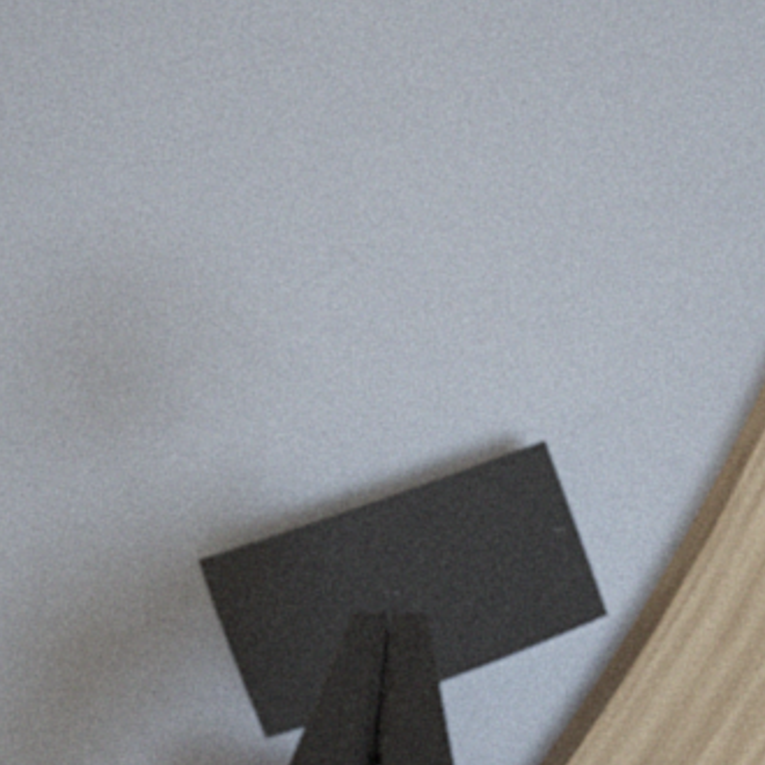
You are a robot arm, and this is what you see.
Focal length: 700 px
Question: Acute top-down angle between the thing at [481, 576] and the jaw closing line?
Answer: Approx. 21°

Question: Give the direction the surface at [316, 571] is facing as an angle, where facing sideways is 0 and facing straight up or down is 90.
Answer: Approx. 90°

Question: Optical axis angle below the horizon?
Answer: Approx. 80°

